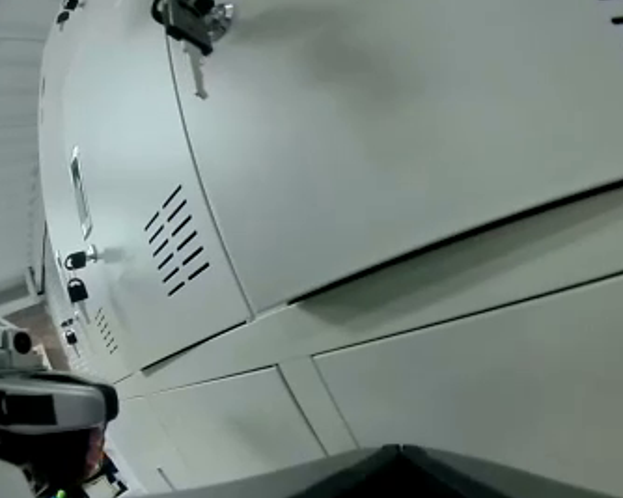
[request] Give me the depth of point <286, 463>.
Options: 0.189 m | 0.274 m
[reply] 0.189 m
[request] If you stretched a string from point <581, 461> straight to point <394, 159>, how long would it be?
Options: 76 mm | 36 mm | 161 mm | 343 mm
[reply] 161 mm
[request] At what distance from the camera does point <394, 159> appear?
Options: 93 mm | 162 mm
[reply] 93 mm
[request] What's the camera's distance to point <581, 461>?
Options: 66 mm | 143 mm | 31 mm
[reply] 66 mm
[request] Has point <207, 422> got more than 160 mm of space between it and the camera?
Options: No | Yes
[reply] Yes
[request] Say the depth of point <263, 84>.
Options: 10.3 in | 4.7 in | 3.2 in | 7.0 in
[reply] 4.7 in
